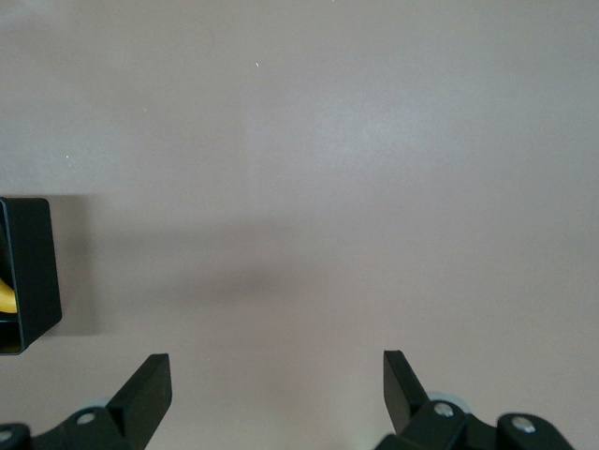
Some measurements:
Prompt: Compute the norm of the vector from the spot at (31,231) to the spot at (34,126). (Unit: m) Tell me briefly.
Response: roughly 0.178 metres

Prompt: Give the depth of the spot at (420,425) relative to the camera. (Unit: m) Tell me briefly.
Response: I'd estimate 0.100 metres.

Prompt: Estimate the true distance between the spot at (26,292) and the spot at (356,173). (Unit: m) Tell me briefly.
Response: Around 0.546 metres, point to point.

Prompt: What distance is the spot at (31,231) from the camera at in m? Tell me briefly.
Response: That's 0.562 metres.

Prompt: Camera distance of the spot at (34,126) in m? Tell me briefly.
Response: 0.596 metres, roughly.

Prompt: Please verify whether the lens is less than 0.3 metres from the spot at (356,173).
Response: No

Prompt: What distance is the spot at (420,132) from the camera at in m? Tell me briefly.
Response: I'd say 0.587 metres.

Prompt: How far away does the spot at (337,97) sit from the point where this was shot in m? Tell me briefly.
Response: Around 0.581 metres.

